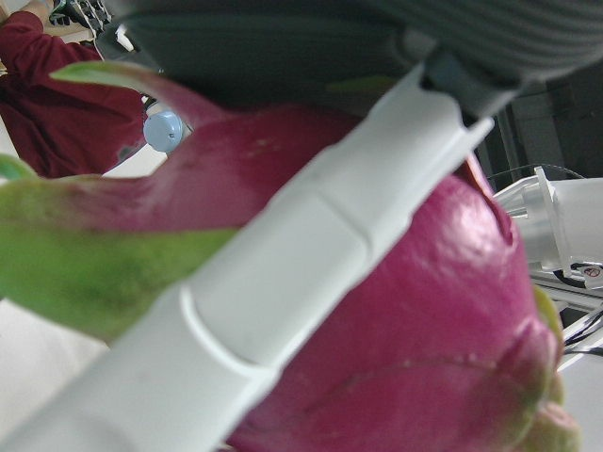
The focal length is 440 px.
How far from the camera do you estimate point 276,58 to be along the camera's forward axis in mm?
90

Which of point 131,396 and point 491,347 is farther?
point 491,347

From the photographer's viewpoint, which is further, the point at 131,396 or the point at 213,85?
the point at 213,85

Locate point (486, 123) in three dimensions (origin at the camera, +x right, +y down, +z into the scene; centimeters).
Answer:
(3.5, -1.9, 8.4)

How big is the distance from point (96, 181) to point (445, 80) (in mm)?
74

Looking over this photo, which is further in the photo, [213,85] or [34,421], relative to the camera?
[213,85]

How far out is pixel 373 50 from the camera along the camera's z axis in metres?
0.084

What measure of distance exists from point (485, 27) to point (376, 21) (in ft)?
0.067

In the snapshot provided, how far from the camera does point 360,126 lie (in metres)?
0.081

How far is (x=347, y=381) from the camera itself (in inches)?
3.26

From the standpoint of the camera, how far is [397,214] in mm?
73

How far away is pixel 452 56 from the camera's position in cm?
7.6

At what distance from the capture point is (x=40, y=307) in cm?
8.9

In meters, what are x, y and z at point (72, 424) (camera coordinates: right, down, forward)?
(-0.033, 0.029, 0.062)

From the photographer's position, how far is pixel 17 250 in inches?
3.44

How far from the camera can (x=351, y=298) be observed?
8.3cm

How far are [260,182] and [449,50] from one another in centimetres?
4.1

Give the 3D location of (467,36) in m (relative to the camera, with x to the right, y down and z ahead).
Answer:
(0.027, -0.030, 0.070)

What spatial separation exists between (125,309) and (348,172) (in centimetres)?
5.1

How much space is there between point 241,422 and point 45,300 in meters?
0.046
